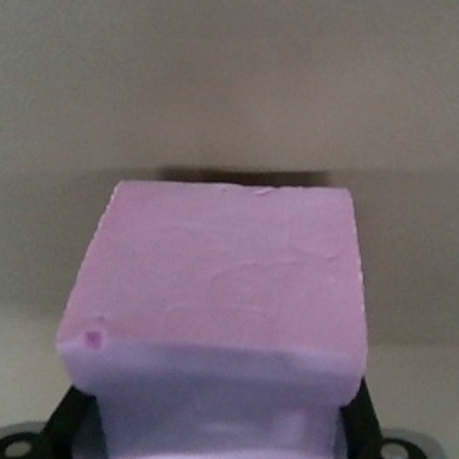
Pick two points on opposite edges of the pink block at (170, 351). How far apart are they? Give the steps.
Actual size ≈ 6.0 cm
Edge pixels: (58, 347), (364, 359)
Size in the image = √((364 - 58)² + (359 - 347)²) = 306 px
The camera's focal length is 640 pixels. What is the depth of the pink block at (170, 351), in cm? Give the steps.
Depth = focal length · actual size / size in the image = 640 · 6.0 / 306 = 12.5 cm
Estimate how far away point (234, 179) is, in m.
0.185
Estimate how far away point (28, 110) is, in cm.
17.3
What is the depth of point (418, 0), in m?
0.153
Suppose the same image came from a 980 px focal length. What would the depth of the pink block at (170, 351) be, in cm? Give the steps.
Depth = focal length · actual size / size in the image = 980 · 6.0 / 306 = 19.2 cm
